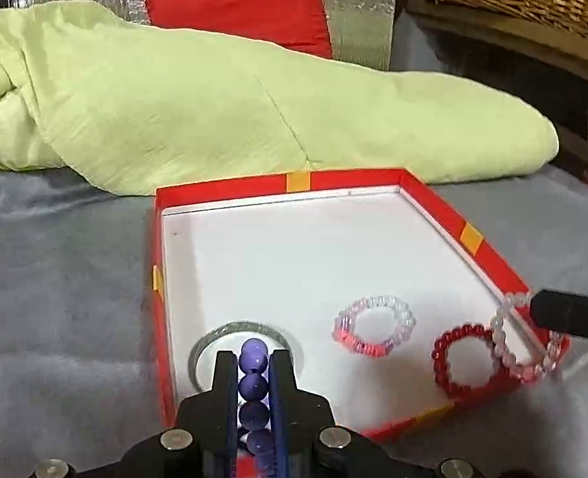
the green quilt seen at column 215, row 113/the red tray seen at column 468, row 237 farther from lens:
green quilt
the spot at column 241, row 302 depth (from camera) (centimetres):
28
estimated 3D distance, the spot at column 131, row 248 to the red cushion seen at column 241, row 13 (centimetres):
70
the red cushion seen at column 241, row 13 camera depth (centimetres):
80
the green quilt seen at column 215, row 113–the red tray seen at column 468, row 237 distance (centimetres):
27
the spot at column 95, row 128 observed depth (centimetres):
35
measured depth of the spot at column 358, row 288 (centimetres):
30
